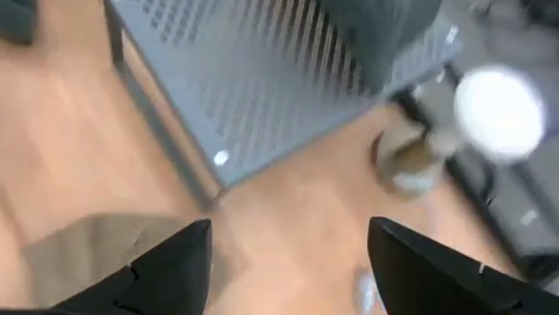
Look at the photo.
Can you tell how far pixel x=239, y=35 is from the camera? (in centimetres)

35.3 cm

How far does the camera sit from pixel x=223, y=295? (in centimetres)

39.7 cm

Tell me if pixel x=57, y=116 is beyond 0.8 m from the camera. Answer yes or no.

no

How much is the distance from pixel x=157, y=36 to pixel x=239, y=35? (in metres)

0.076 m

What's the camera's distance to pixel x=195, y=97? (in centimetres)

31.4 cm

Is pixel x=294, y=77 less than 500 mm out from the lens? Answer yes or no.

yes

